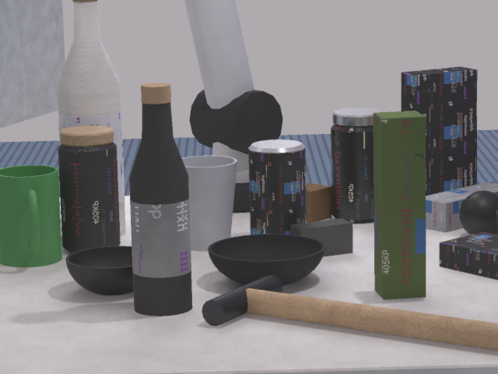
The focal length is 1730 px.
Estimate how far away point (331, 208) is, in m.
2.18
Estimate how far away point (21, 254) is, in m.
1.96
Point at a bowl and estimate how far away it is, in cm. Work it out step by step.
Location: (266, 252)
Edge pixels: (209, 256), (320, 261)
Size in pixels = sqrt((320 - 209)^2 + (261 - 256)^2) = 111 px
Real size: about 11.9 cm
Distance = focal length * real size / size in pixels = 1730 * 11.9 / 111 = 185.5 cm
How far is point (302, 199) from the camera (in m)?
2.00
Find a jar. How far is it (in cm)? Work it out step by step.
Location: (89, 188)
Edge pixels: (60, 190), (118, 187)
Size in pixels = sqrt((118 - 60)^2 + (190 - 187)^2) = 58 px
Real size: about 6.6 cm
Distance = focal length * real size / size in pixels = 1730 * 6.6 / 58 = 196.9 cm
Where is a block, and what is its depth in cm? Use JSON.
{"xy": [328, 234], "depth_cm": 197.7}
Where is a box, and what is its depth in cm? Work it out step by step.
Location: (399, 204)
Edge pixels: (399, 111), (400, 298)
Size in pixels = sqrt((400 - 399)^2 + (298 - 111)^2) = 187 px
Real size: about 19.3 cm
Distance = focal length * real size / size in pixels = 1730 * 19.3 / 187 = 178.6 cm
